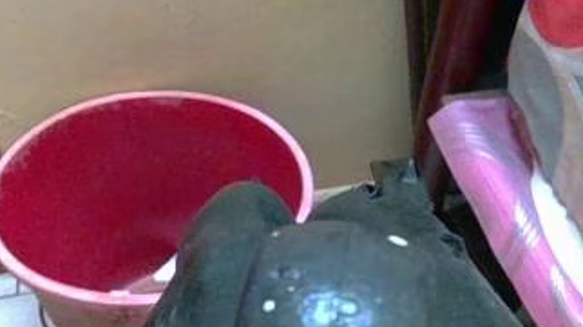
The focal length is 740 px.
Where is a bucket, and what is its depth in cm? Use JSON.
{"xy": [91, 203], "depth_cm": 80.5}
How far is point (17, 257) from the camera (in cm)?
68.6
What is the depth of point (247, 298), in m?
0.062
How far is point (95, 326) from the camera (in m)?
0.645
